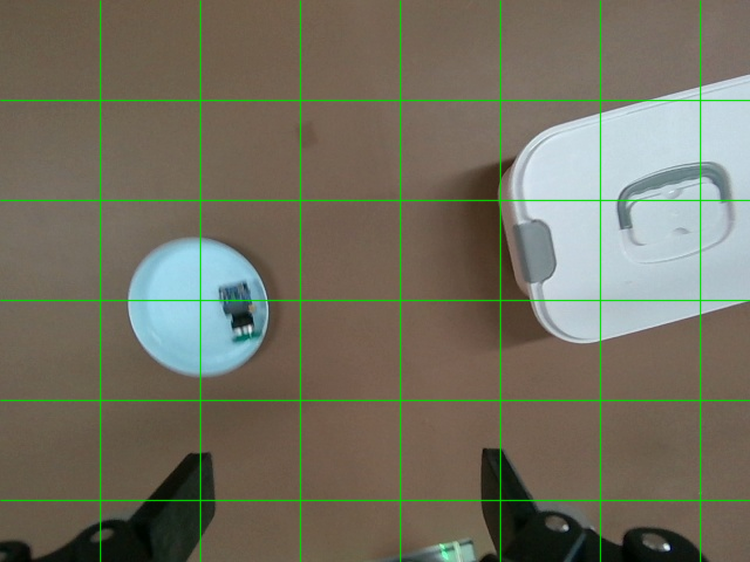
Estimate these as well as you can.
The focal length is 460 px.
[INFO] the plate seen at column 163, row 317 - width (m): 0.186
